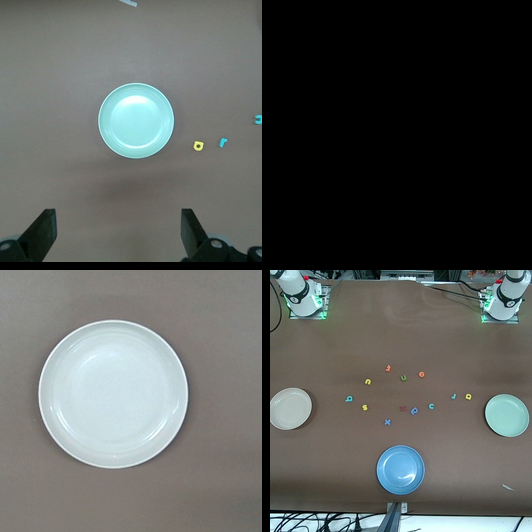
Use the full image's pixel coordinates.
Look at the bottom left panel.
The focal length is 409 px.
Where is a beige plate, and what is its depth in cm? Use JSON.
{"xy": [115, 395], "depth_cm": 56.0}
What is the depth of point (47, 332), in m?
0.556
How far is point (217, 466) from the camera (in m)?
0.575
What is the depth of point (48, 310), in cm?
55.3
